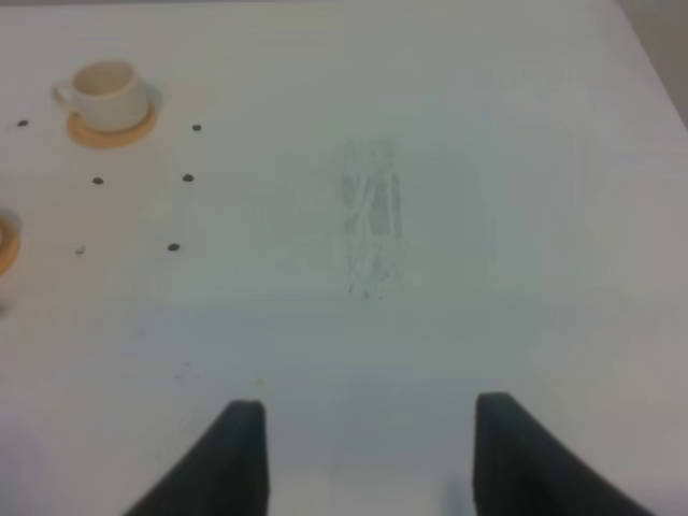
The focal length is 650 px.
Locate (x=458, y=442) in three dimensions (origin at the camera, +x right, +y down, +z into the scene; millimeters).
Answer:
(62, 101, 364)

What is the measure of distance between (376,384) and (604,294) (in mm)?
163

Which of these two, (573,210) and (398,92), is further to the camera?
(398,92)

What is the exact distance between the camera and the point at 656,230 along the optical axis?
0.464m

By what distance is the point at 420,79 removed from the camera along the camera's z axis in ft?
1.925

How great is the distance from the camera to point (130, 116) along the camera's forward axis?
53.0 centimetres

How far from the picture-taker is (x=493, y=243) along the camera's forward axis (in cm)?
45.9

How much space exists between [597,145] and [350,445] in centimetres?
31.8

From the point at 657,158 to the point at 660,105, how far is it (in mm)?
70

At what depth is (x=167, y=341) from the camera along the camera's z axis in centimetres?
41.3

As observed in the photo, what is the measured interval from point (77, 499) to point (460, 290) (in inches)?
10.06

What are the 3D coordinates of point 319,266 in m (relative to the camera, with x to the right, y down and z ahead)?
(-0.018, 0.004, 0.449)

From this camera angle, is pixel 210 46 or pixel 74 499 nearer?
pixel 74 499

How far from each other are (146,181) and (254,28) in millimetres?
223

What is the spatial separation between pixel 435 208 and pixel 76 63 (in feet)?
1.213

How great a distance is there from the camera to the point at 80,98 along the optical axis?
0.512 meters

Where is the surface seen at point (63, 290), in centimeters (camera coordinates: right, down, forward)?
(-18.8, 2.1, 44.1)

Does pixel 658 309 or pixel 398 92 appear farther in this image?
pixel 398 92

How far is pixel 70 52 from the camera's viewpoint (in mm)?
625

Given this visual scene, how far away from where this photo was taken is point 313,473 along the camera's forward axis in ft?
1.162

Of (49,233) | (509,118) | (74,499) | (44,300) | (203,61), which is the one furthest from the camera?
(203,61)

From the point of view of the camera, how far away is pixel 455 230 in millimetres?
468

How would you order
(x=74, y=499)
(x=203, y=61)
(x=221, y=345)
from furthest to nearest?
(x=203, y=61)
(x=221, y=345)
(x=74, y=499)
